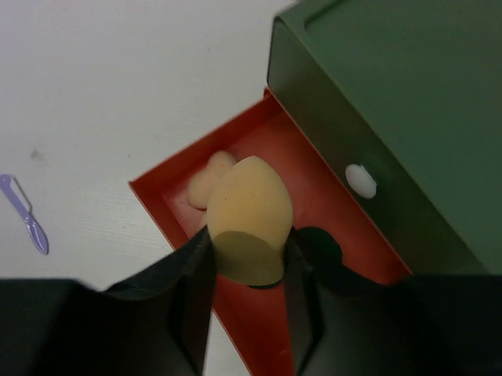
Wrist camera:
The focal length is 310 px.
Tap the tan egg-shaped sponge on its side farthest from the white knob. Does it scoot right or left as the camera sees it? right
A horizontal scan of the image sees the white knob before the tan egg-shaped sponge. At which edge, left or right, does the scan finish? left
